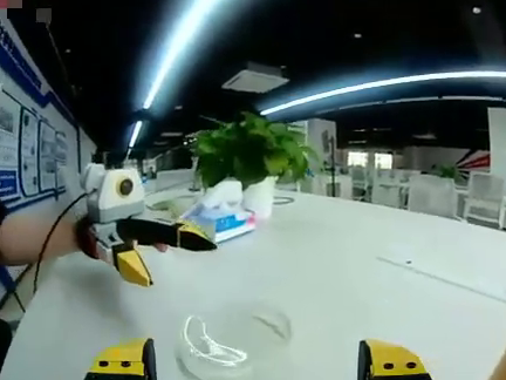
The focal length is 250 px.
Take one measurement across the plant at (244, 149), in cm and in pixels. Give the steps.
Physical span ≈ 28.9 cm
Edge pixels: (198, 157), (303, 141)
Span in pixels = sqrt((303 - 198)^2 + (157 - 141)^2) = 106 px
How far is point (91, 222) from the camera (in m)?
0.276
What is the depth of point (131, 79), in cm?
342.7
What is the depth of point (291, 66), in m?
3.490
